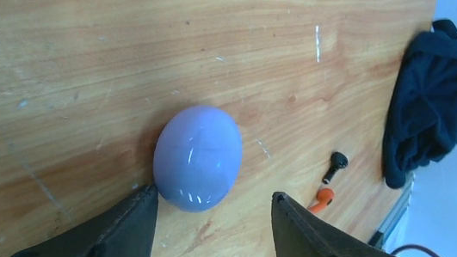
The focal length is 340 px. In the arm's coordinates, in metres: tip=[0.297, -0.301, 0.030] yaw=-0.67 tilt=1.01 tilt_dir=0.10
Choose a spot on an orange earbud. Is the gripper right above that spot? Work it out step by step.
Orange earbud: pixel (324, 196)
Spot straight below the gripper: (211, 196)
Offset right in the image: about 0.173 m
Offset up in the image: about -0.052 m
Image right, in the arm's axes = (cos(yaw), sin(yaw)) = (cos(-0.67), sin(-0.67)) = (0.784, -0.621)
Image up, in the arm's axes = (-sin(yaw), cos(yaw)) = (0.621, 0.784)
Move = offset right * image right + offset up * image up = 0.173 * (0.784, -0.621) + (-0.052) * (0.621, 0.784) = (0.103, -0.148) m
Target = tip + move = (0.297, -0.301) + (0.103, -0.148) = (0.400, -0.449) m
Length of the move = sqrt(0.103^2 + (-0.148)^2) = 0.180 m
Lined up (within 0.02 m)? 0.180 >= 0.02, so no
